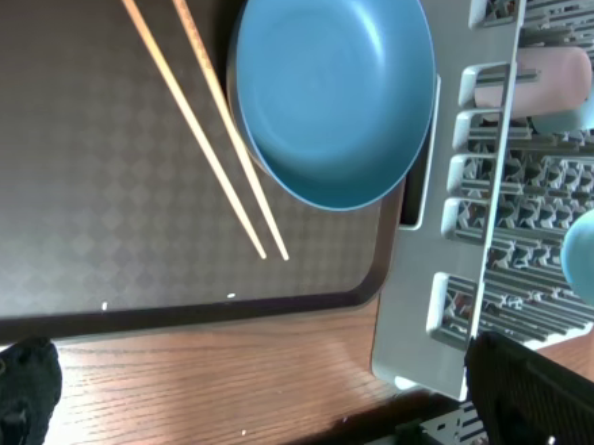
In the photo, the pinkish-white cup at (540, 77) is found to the right of the gripper.
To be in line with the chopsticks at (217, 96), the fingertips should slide 0.03 metres left.
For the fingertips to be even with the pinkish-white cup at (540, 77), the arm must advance 0.35 metres.
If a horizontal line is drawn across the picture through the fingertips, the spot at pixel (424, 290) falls above it.
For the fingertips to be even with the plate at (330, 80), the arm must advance 0.32 metres.
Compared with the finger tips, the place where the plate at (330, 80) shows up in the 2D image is higher.
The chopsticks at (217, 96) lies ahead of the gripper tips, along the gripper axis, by 0.26 metres.
